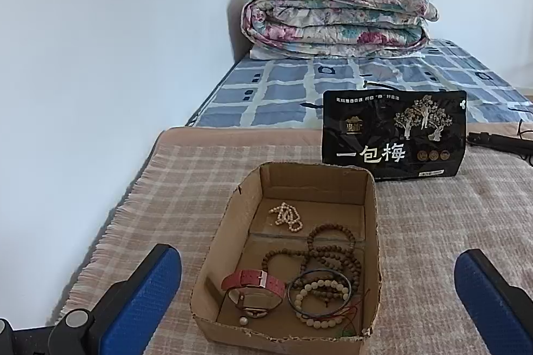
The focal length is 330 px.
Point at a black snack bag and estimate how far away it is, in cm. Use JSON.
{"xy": [395, 134], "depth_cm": 51.2}
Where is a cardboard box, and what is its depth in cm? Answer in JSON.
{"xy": [323, 192], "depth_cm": 48.3}
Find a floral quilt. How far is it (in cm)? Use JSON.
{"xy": [341, 14], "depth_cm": 116.0}
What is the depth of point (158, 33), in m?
0.619
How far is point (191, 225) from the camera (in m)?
0.448
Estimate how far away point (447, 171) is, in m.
0.533
